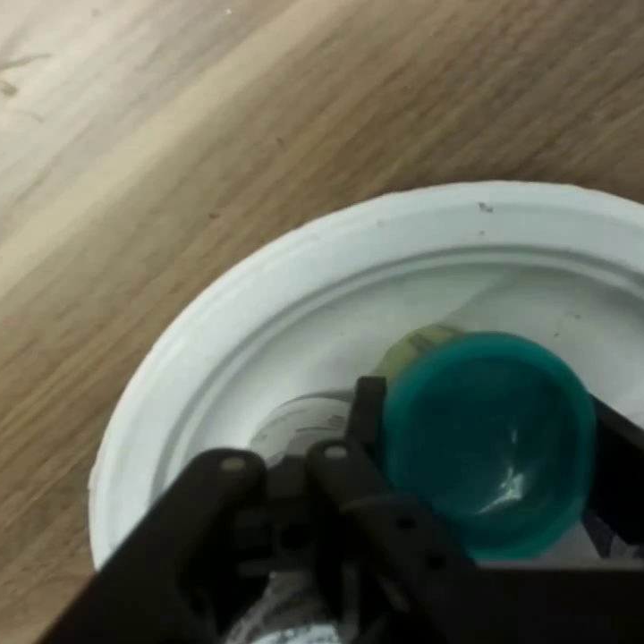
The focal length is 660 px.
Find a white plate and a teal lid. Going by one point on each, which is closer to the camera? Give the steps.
White plate: at (558, 265), depth ≈ 17.3 cm
Teal lid: at (491, 417), depth ≈ 15.0 cm
Depths: 15.0 < 17.3
Closer: teal lid
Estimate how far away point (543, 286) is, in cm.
18.5
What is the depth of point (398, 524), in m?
0.096
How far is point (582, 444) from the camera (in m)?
0.145
